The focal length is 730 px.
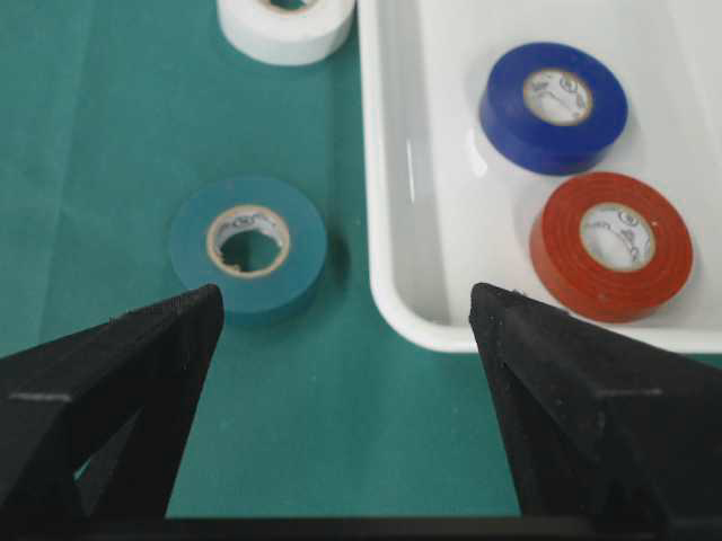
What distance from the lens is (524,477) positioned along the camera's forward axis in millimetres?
122

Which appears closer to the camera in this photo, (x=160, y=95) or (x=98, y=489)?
(x=98, y=489)

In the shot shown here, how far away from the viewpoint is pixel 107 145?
36.4cm

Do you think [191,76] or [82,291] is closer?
[82,291]

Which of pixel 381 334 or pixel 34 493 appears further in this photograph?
pixel 381 334

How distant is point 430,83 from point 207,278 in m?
0.172

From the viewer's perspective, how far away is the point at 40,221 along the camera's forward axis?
34.2 centimetres

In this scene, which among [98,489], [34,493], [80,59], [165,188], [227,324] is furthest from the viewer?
[80,59]

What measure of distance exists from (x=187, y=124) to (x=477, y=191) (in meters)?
0.152

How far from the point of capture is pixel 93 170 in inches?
14.06

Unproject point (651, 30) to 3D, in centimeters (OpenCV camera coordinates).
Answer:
(17.8, -15.0, 43.9)

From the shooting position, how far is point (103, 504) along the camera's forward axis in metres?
0.116

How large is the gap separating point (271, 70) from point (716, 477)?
356 mm

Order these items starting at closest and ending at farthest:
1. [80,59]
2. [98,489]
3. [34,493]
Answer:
1. [34,493]
2. [98,489]
3. [80,59]

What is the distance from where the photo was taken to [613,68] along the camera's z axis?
422 millimetres

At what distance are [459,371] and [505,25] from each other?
21.8cm

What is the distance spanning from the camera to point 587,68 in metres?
0.390

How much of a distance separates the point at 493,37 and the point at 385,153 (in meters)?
0.144

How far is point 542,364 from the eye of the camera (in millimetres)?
108

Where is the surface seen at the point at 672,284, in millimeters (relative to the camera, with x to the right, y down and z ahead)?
(146, 2, 336)

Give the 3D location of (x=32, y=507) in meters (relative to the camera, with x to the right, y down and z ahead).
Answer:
(-0.036, 0.025, 0.082)

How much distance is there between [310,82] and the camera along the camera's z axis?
1.297 ft

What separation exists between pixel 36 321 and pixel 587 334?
27.1cm
